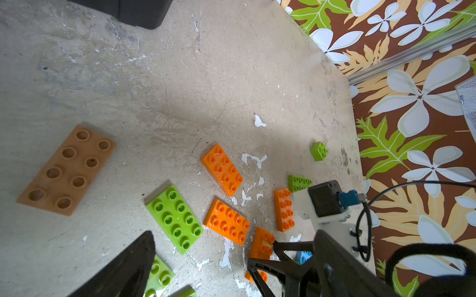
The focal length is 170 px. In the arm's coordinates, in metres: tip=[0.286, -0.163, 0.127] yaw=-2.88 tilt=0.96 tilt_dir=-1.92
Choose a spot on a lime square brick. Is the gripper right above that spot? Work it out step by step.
Lime square brick: at (167, 207)
Spot straight below the gripper: (173, 220)
Gap right in the image: about -0.005 m
Gap up in the image: about 0.011 m
Image right, in the arm's axes = (cos(yaw), sin(yaw)) = (cos(-2.88), sin(-2.88)) = (-0.966, -0.259)
Image up, in the arm's axes = (-sin(yaw), cos(yaw)) = (0.259, -0.966)
Move = gap right * image right + gap up * image up = -0.005 * (-0.966, -0.259) + 0.011 * (0.259, -0.966) = (0.008, -0.009) m
New position = tip + move = (0.286, -0.163) + (0.008, -0.009) = (0.294, -0.172) m
Length of the move = sqrt(0.008^2 + (-0.009)^2) = 0.012 m
Lined up (within 0.02 m)? 0.012 < 0.02, so yes
